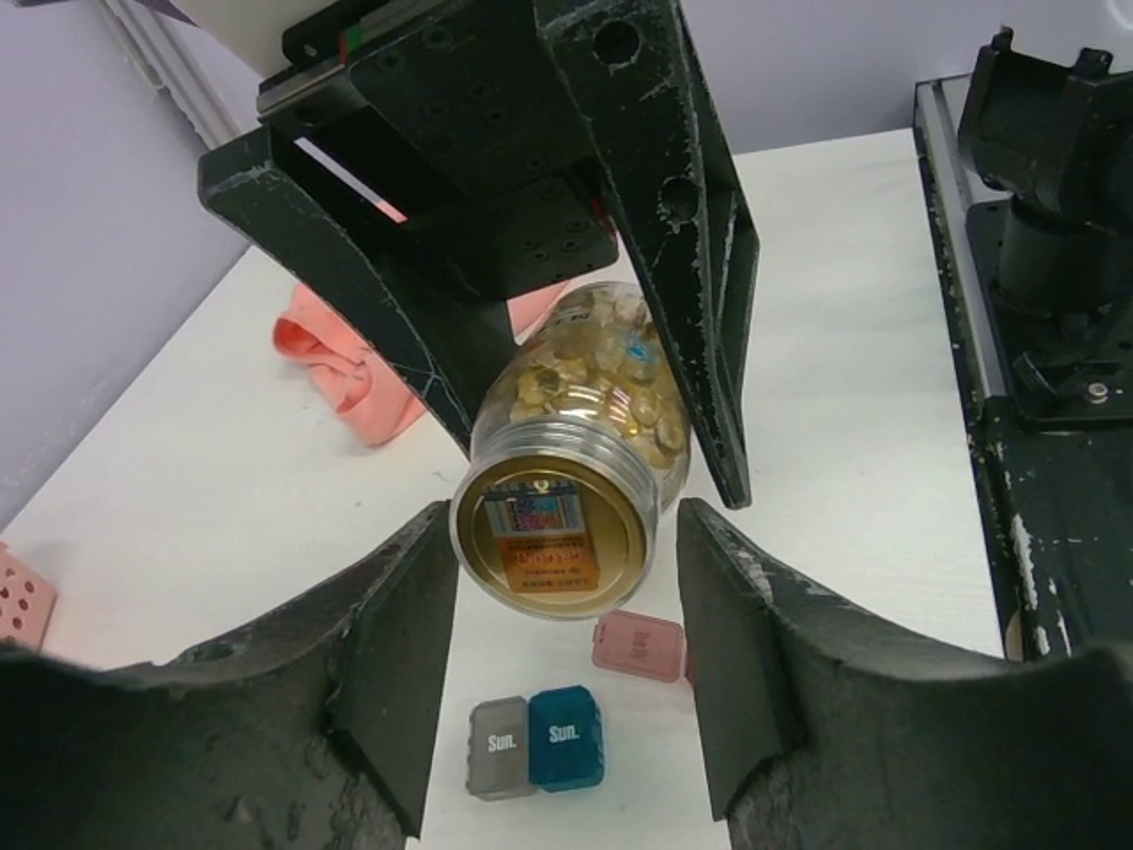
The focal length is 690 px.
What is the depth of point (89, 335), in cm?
66.8
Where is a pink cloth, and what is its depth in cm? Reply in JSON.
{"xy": [363, 390], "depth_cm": 48.2}
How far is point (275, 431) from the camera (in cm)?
53.7
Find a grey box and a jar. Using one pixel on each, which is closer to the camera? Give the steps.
Grey box: pixel (498, 739), depth ≈ 29.7 cm
Jar: pixel (579, 432), depth ≈ 13.0 cm
Compare the depths: 13.0 < 29.7
Closer: jar
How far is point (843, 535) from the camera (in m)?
0.340
